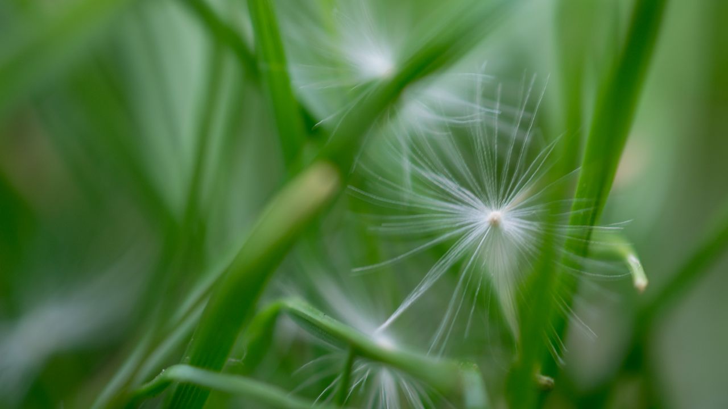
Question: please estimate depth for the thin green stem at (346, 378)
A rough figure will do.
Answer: around 5 cm

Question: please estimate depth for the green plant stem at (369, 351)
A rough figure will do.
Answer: around 5 cm

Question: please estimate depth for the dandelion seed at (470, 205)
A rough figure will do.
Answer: around 6 cm

